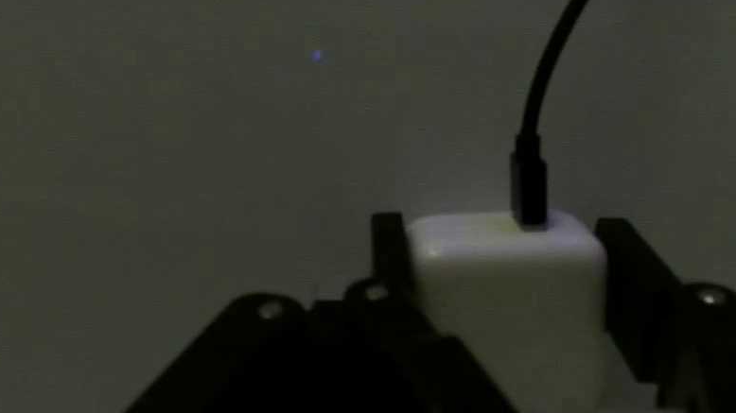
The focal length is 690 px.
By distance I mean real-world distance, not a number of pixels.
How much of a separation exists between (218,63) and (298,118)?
0.024 metres

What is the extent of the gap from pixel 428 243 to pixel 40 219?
103 millimetres

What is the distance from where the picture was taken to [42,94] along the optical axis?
177 millimetres

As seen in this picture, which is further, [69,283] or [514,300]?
[69,283]

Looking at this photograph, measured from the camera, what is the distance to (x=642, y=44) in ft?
0.553

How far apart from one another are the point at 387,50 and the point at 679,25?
72 millimetres

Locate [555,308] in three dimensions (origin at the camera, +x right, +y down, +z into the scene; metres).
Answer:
(0.041, 0.022, 0.153)

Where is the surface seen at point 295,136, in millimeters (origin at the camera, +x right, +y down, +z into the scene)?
(-18, -18, 176)

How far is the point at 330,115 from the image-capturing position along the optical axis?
175 millimetres

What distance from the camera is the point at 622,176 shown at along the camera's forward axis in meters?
0.175

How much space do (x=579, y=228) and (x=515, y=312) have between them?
0.025 meters

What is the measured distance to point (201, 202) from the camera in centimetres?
18.1

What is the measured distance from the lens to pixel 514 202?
0.166 metres

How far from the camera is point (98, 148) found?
17.9 centimetres

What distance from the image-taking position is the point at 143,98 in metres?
0.176

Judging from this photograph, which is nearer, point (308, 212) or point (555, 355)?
point (555, 355)

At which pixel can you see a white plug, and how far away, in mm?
(518, 311), 153 mm

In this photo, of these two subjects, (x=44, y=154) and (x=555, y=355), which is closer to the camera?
(x=555, y=355)
